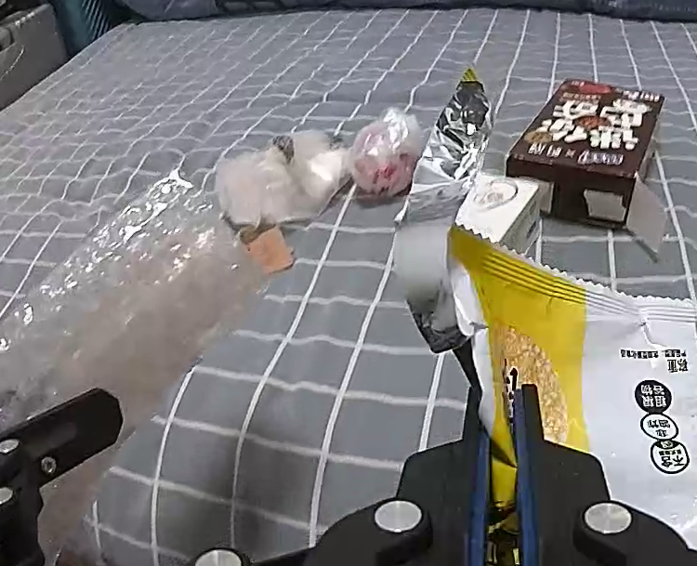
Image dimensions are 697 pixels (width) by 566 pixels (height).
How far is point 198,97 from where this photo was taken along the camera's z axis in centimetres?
71.0

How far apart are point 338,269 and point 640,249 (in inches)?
8.02

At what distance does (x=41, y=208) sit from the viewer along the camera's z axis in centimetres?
54.0

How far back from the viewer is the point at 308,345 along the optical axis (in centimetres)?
33.7

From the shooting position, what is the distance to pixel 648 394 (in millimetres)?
117

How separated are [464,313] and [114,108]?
2.504 ft

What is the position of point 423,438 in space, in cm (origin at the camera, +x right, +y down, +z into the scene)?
(3.3, 7.4, 26.5)

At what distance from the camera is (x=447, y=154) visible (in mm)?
125

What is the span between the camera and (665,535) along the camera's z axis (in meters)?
0.065

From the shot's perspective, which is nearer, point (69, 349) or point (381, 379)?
point (69, 349)

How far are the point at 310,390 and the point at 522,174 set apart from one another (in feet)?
0.659

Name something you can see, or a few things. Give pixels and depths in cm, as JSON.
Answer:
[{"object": "yellow-and-silver snack wrapper", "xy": [585, 394], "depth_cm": 11.9}]

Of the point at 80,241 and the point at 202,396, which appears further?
the point at 80,241

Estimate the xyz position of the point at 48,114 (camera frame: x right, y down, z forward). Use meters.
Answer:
(-0.490, -0.249, 0.792)

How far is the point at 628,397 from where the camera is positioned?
0.383ft

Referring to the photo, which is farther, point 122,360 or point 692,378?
point 122,360

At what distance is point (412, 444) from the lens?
10.40 inches

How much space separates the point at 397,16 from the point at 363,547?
35.93 inches
